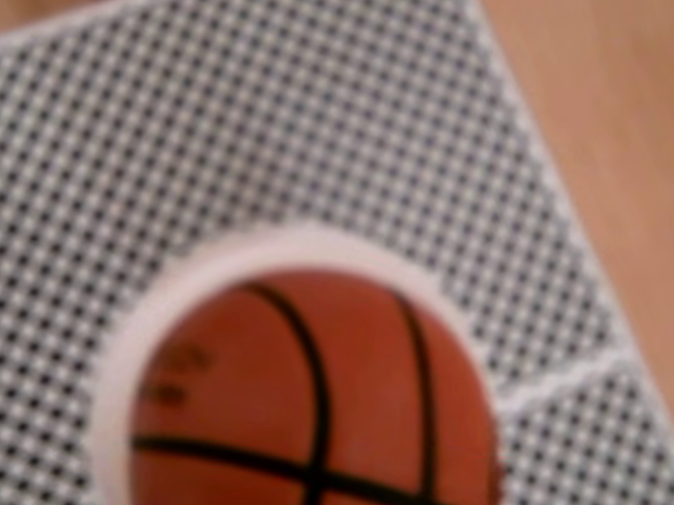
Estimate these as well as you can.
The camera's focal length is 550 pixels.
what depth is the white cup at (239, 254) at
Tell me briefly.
Approximately 13.1 centimetres.
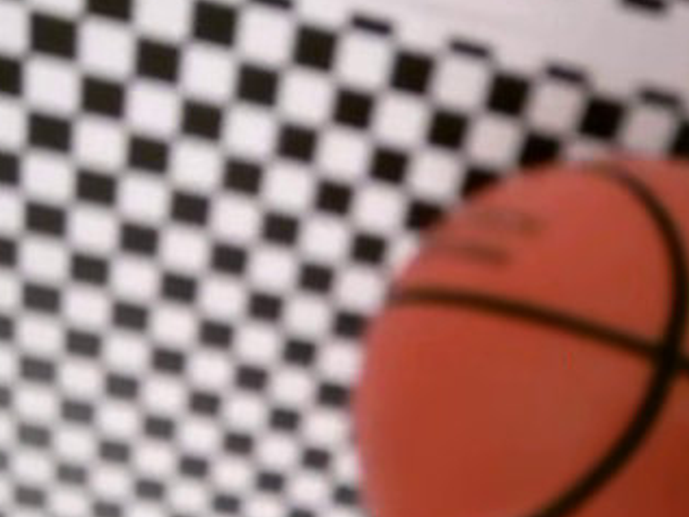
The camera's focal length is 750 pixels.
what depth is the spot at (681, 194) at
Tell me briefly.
Approximately 6.8 centimetres.
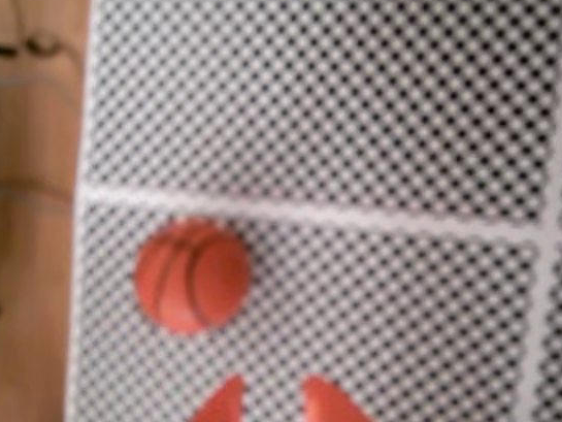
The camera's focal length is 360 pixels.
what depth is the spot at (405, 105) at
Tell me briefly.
Approximately 19.6 centimetres.
